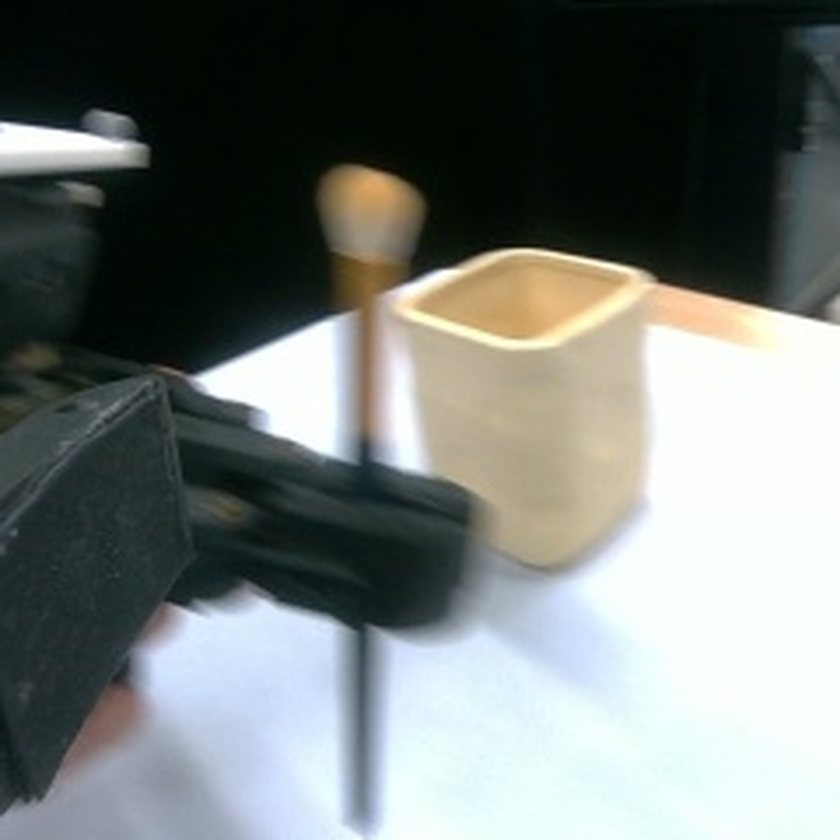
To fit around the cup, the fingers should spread 3.7 inches.
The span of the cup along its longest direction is 5.3 inches.
